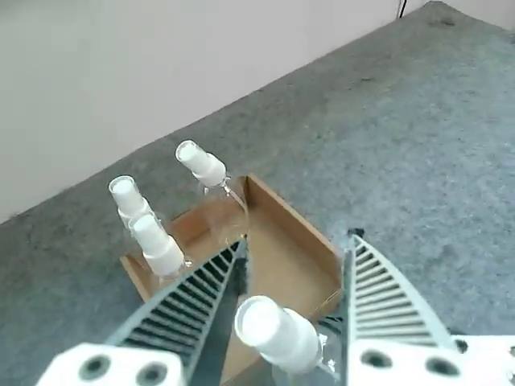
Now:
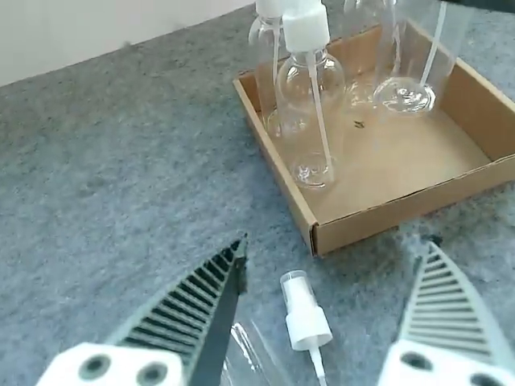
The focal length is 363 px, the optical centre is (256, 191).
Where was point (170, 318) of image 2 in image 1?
on the gripper
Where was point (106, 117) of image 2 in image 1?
[5, 304]
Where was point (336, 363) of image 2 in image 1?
out of view
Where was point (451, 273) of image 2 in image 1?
on the gripper
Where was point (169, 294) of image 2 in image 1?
on the gripper
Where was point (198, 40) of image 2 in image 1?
[83, 200]
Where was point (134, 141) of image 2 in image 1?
[38, 326]
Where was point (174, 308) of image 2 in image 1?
on the gripper
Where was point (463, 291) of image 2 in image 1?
on the gripper
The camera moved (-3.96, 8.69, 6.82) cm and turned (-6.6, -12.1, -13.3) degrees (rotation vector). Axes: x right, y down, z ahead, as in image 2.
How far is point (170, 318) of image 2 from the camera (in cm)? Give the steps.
Match in image 1: it moves with the camera, so can't triangulate
Depth ≈ 9.1 cm
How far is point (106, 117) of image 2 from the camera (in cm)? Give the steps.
Match in image 1: (5, 304)
Lens distortion: small
Without the rotation = (5, 304) rotated by (6.6, 12.1, 13.3) degrees = (97, 206)
Shift in y = 206 − 117 = 89 px
Pixels from centre = 206 − 191 = 15 px
Depth = (focal length × move down − pixels from centre × move ahead) / shift = (363 × 8.69 − 15 × 6.82) / 89 = (3154.47 − 102.3) / 89 = 3052.17 / 89 = 34.3 cm
